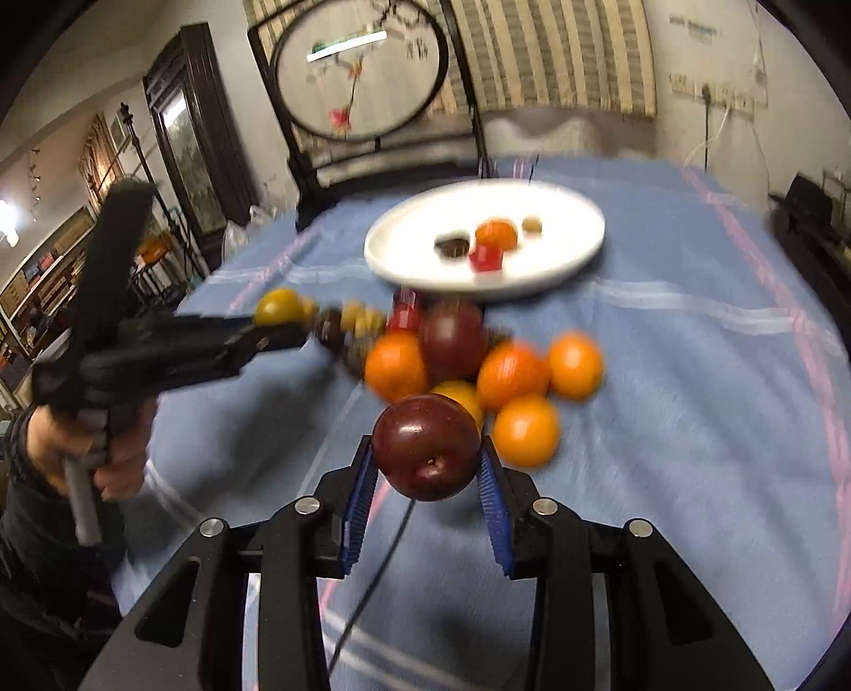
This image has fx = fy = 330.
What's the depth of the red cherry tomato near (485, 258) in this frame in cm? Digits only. 27.6
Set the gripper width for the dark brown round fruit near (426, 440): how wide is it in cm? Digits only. 3.6
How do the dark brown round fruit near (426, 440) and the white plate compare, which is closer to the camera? dark brown round fruit
